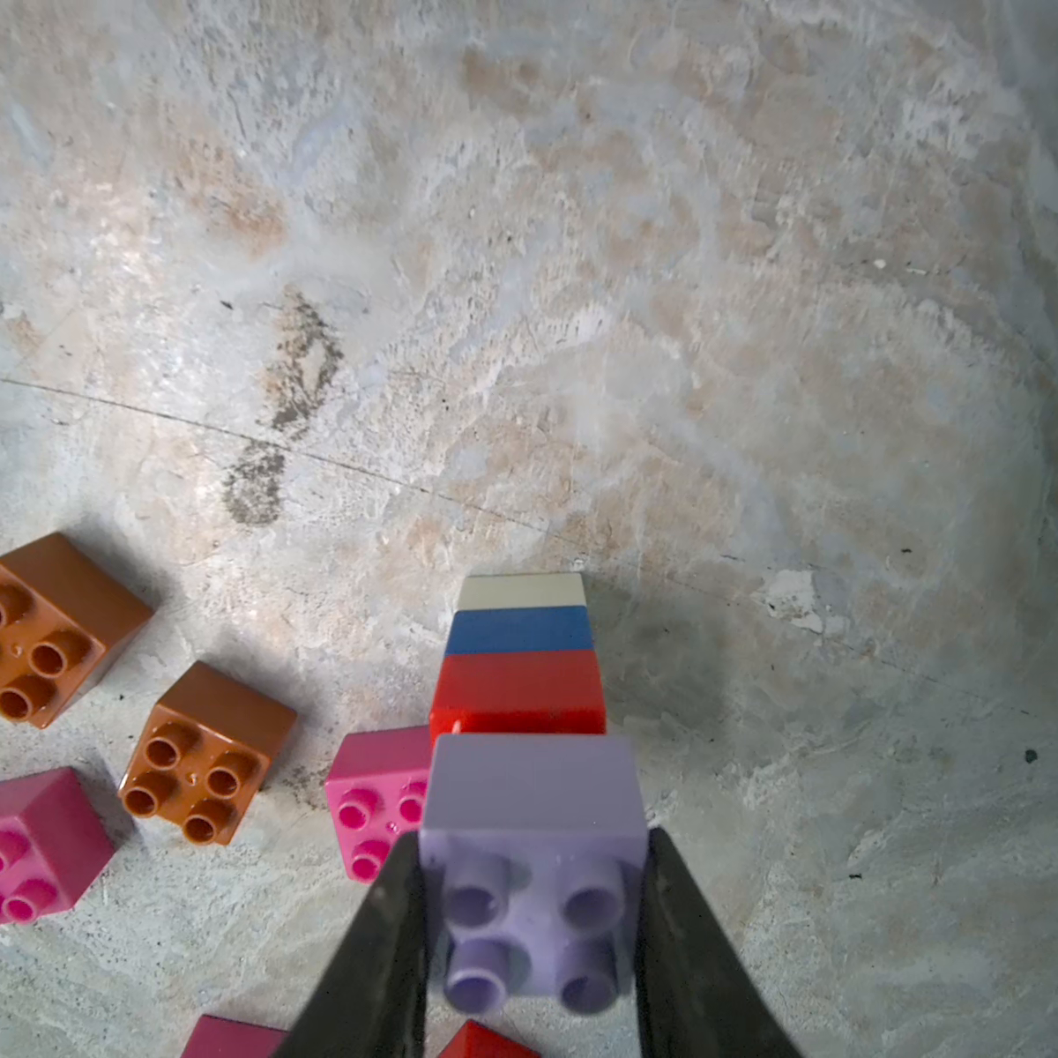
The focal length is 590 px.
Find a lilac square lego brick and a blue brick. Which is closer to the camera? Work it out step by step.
Lilac square lego brick: at (532, 843), depth ~ 8.2 cm
Blue brick: at (544, 626), depth ~ 13.3 cm
Compare the depths: 8.2 < 13.3
Answer: lilac square lego brick
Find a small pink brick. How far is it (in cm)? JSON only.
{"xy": [379, 773], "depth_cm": 15.4}
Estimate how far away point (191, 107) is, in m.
0.126
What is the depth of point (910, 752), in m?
0.172
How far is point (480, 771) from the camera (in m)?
0.090
